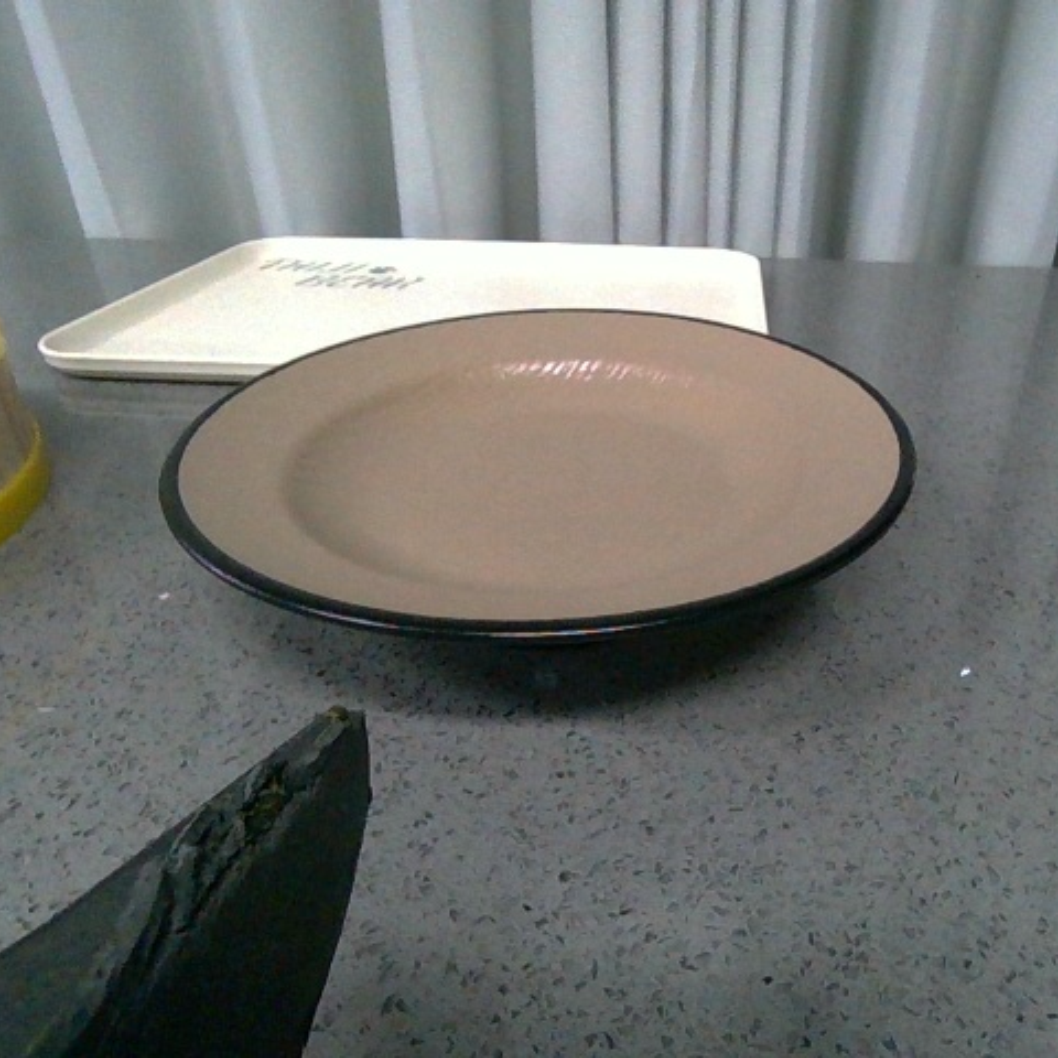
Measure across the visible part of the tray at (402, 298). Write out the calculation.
Actual size: about 43.2 cm
Opposite edges: (54, 328), (758, 262)
Size in pixels = sqrt((758 - 54)^2 + (328 - 262)^2) = 707 px
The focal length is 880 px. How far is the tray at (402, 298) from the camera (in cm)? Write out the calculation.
Depth = focal length * actual size / size in pixels = 880 * 43.2 / 707 = 53.8 cm
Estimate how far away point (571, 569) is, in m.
0.268
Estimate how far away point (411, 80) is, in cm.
63.9
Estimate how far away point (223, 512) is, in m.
0.235
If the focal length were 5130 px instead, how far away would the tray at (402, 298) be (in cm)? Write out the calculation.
Depth = focal length * actual size / size in pixels = 5130 * 43.2 / 707 = 313.5 cm
